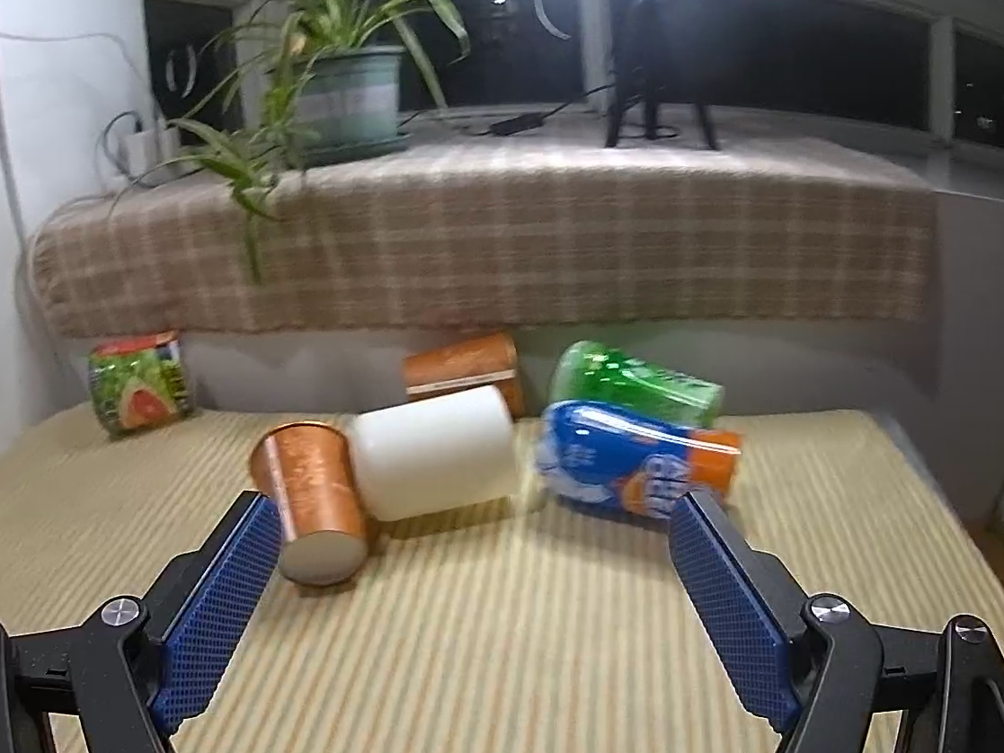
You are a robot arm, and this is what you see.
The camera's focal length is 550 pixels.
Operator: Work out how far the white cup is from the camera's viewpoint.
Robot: 32 cm.
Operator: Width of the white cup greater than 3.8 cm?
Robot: Yes.
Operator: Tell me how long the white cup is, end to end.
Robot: 10 cm.
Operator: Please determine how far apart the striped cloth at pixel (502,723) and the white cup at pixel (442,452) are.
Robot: 16 cm.
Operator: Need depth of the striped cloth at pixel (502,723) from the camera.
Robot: 21 cm.
